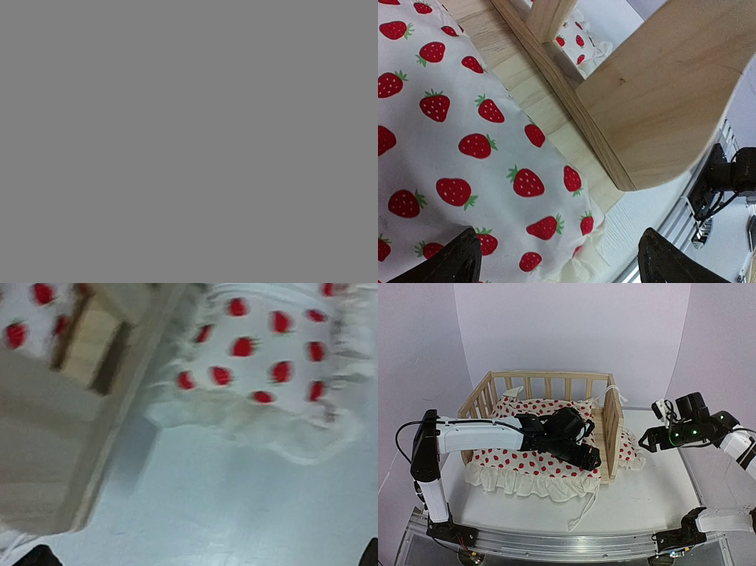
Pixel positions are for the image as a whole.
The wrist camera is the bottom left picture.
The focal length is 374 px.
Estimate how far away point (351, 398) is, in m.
0.293
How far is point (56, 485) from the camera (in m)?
0.194
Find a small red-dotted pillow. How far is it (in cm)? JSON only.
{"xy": [273, 336], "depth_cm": 28.3}
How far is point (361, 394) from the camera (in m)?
0.307
